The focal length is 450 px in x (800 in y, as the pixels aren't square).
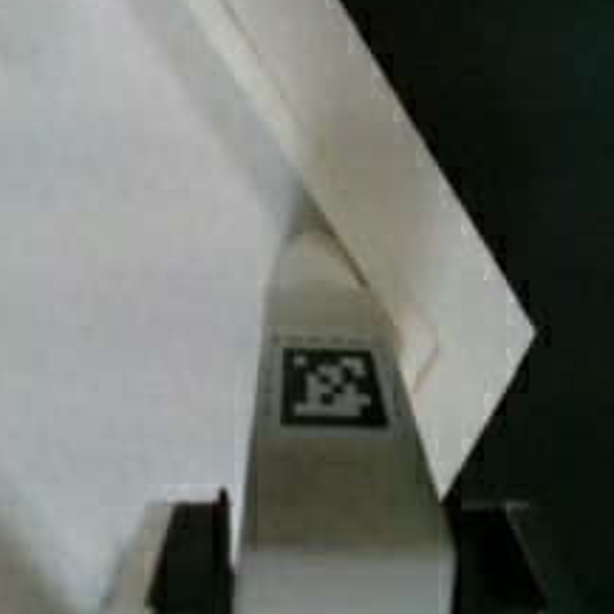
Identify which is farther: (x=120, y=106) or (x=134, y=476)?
(x=134, y=476)

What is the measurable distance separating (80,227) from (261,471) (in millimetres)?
114

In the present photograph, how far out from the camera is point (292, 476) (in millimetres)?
70

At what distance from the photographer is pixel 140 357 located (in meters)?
0.160

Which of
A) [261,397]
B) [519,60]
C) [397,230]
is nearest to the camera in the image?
[261,397]

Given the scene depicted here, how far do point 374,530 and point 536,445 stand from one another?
0.424 feet

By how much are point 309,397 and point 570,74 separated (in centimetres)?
11.8

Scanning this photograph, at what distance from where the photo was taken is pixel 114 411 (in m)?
0.163

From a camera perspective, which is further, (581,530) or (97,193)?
(581,530)

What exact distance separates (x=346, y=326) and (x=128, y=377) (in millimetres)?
92

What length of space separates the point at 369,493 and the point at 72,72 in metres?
0.127

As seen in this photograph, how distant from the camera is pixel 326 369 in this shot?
94 millimetres

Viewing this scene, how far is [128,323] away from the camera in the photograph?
158 mm

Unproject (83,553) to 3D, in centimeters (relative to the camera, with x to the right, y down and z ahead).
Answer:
(-8.6, 5.3, 17.3)

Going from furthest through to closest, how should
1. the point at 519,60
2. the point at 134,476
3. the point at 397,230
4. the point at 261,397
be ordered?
the point at 134,476 > the point at 519,60 > the point at 397,230 > the point at 261,397

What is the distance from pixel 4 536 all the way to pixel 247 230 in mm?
116

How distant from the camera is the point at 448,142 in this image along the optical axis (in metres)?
0.150

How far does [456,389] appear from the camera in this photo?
134mm

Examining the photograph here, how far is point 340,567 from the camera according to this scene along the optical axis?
0.203 feet

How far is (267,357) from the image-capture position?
96 millimetres

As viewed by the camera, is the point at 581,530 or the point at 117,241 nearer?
the point at 117,241

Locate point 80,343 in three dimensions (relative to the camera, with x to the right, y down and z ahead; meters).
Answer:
(-0.080, 0.007, 0.159)

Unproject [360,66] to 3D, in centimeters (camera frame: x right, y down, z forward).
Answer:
(1.4, -3.6, 11.8)
